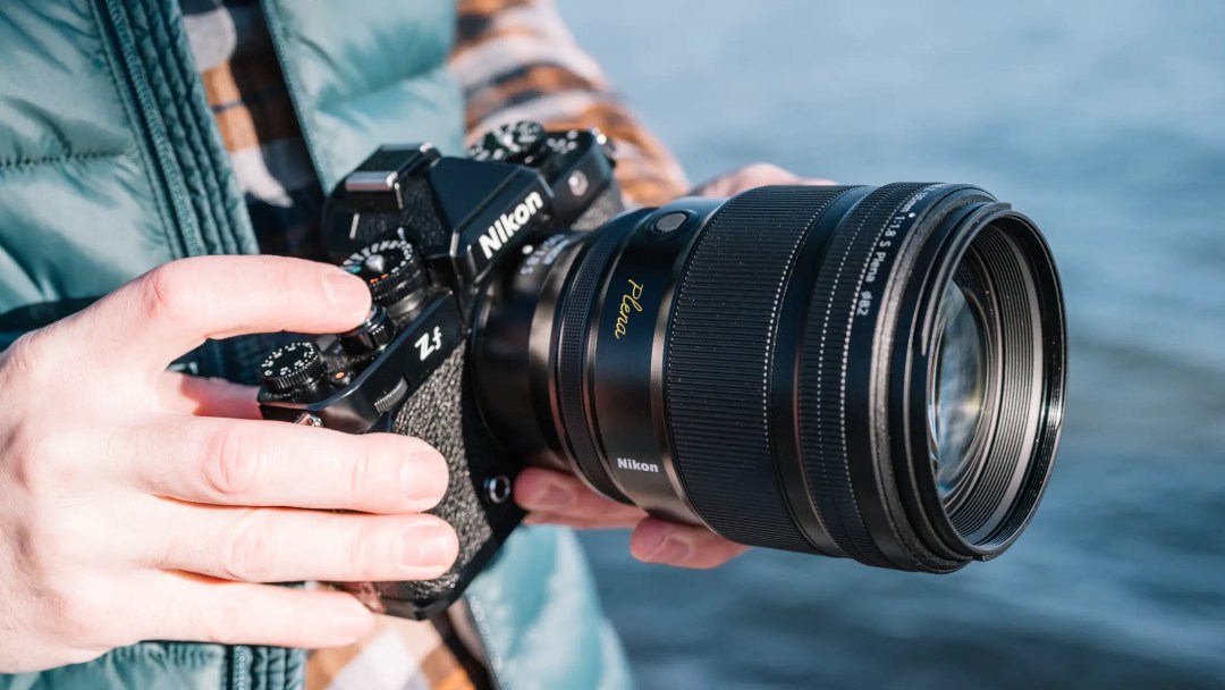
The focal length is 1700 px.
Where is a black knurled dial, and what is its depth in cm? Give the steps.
Pixel: (388, 270)
Opposite edges: (346, 260), (428, 279)
Apparent size = √((428 - 346)² + (279 - 260)²) = 84 px
Actual size ≈ 2.3 cm
Distance = focal length × actual size / apparent size = 1700 × 2.3 / 84 = 46.5 cm
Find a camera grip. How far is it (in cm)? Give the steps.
Pixel: (462, 496)
Opposite edges: (432, 614), (464, 342)
Apparent size = √((464 - 432)² + (614 - 342)²) = 274 px
Actual size ≈ 8.0 cm
Distance = focal length × actual size / apparent size = 1700 × 8.0 / 274 = 49.6 cm
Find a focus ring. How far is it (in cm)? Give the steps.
Pixel: (831, 371)
Opposite edges: (843, 552), (869, 195)
Apparent size = √((869 - 843)² + (552 - 195)²) = 358 px
Actual size ≈ 8.9 cm
Distance = focal length × actual size / apparent size = 1700 × 8.9 / 358 = 42.3 cm
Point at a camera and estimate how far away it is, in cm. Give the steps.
Pixel: (693, 355)
Opposite edges: (277, 350), (1061, 393)
Apparent size = √((1061 - 277)² + (393 - 350)²) = 785 px
Actual size ≈ 21.4 cm
Distance = focal length × actual size / apparent size = 1700 × 21.4 / 785 = 46.3 cm
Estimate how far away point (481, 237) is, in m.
0.49
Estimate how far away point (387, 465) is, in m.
0.44
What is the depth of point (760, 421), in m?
0.43
